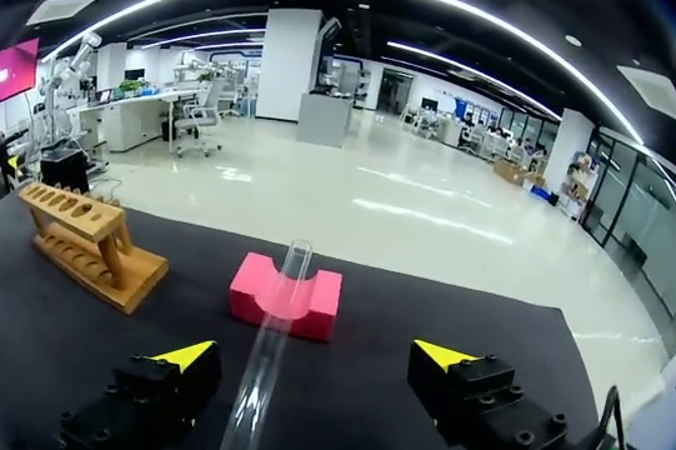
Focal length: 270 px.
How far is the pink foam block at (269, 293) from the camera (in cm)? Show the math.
Real size ≈ 7.8 cm
Edges: (232, 284), (336, 309)
Apparent size = √((336 - 232)² + (309 - 284)²) = 107 px
Depth = focal length · real size / apparent size = 270 · 7.8 / 107 = 19.7 cm
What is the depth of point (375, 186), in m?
2.668
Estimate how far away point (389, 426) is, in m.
0.148
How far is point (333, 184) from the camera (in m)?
2.513
